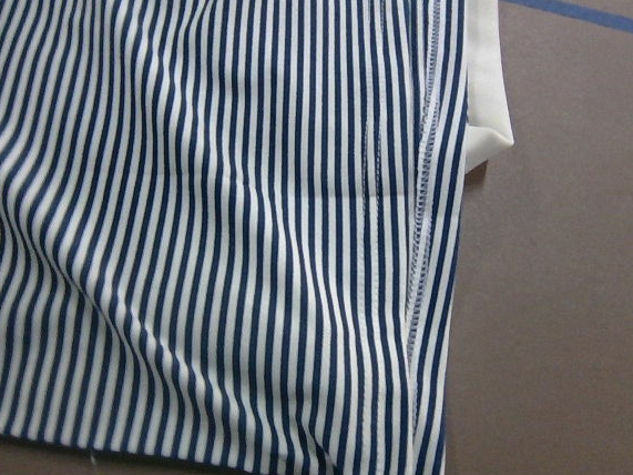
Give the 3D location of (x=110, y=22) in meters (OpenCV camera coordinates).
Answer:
(-0.097, -0.101, 0.243)

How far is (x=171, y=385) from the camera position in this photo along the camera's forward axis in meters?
0.201

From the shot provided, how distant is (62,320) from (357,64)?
6.96 inches

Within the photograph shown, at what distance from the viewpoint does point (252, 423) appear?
0.654 ft

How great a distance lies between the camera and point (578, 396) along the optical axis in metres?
0.221

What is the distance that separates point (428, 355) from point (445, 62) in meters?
0.144

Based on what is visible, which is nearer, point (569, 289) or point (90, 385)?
point (90, 385)

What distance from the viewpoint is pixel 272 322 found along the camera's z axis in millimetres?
210

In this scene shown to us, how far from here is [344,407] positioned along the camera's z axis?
0.203 meters

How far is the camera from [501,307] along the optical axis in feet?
0.753

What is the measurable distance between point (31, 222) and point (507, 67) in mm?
241

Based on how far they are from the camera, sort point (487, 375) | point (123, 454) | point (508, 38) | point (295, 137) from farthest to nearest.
point (508, 38)
point (295, 137)
point (487, 375)
point (123, 454)

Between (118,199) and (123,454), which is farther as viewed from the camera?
(118,199)

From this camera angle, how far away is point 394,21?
0.264 meters

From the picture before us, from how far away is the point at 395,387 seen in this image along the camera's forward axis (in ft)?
0.680

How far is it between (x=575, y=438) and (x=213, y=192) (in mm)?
186

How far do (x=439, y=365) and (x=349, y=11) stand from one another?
18.2 cm

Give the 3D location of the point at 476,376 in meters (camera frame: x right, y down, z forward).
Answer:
(0.069, 0.060, 0.219)

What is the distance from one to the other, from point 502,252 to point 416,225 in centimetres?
4.4

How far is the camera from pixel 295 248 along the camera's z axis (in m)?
0.220

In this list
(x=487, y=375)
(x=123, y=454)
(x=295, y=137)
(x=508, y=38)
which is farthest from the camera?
(x=508, y=38)

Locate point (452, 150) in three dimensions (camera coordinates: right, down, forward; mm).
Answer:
(61, -39, 230)
